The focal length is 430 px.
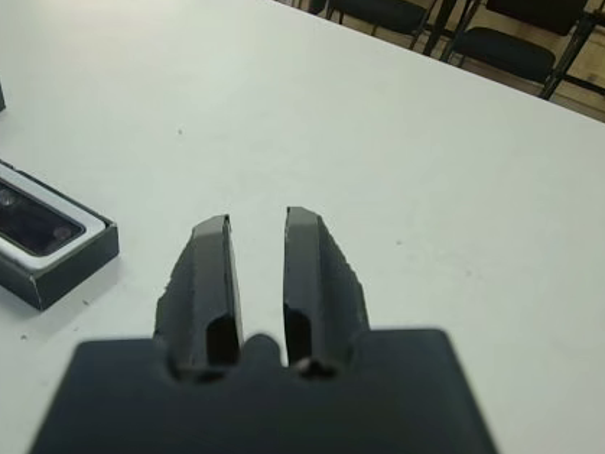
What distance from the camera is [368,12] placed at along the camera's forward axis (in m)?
2.209

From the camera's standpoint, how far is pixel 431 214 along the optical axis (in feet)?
1.058

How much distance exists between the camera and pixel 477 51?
85.13 inches

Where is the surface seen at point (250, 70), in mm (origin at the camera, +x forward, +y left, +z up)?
(450, 55, 164)

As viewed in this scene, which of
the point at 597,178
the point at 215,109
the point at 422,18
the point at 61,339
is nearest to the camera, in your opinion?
the point at 61,339

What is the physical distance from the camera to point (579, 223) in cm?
36.5

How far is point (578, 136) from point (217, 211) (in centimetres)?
45.0

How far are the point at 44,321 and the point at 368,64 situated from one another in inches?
18.70

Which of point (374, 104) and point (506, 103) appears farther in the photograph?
point (506, 103)

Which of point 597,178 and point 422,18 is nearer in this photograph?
point 597,178

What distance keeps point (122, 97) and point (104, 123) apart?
4.6 centimetres

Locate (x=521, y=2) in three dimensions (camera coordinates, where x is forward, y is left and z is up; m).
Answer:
(2.247, -1.091, 1.120)

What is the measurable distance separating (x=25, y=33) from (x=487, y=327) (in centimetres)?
47.0

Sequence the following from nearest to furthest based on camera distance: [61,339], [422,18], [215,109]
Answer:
[61,339]
[215,109]
[422,18]

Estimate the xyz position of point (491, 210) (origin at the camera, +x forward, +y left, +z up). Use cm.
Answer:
(34.8, -14.7, 1.3)

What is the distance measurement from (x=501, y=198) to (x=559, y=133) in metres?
0.204

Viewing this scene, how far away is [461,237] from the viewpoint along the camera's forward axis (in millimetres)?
309

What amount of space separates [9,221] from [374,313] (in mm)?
191

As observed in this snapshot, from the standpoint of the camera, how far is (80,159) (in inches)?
10.86

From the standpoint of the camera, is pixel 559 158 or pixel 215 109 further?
pixel 559 158

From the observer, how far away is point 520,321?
0.260 meters

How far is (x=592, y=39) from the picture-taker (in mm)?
2259

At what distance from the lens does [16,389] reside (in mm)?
160
